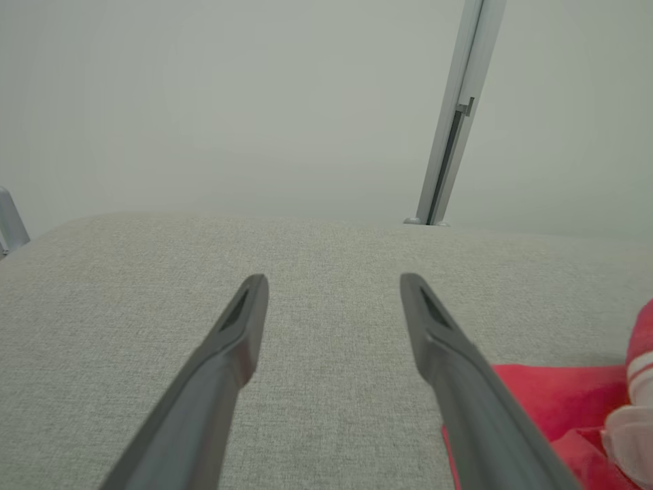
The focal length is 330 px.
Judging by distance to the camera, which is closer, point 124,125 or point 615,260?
point 615,260

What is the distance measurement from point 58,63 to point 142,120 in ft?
0.565

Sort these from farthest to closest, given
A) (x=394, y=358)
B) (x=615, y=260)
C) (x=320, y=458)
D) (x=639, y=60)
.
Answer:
1. (x=639, y=60)
2. (x=615, y=260)
3. (x=394, y=358)
4. (x=320, y=458)

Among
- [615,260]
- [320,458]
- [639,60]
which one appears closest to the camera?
[320,458]

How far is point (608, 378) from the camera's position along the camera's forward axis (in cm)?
21.5

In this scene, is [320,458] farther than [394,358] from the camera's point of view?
No

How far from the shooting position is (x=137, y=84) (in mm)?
658

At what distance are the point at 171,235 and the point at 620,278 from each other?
512mm

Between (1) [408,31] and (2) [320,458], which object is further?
(1) [408,31]

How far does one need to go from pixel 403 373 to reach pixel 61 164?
0.860 m

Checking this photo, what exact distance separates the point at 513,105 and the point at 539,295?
0.488 metres

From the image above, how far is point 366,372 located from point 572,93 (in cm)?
71.0

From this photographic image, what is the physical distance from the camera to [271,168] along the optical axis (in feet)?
2.410

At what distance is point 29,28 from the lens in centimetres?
61.2

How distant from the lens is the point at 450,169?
71.1 centimetres

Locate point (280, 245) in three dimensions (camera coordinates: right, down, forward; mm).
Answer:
(-50, 0, 372)

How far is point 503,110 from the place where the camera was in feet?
2.108

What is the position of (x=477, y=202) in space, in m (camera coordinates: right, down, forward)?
(0.345, -0.097, 0.742)

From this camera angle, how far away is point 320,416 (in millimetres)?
196

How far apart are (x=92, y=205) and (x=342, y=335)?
2.589 ft

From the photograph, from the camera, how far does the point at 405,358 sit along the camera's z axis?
0.234 m

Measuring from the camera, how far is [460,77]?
2.069 ft

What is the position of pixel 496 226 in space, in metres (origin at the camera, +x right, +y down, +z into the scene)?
(0.400, -0.045, 0.763)
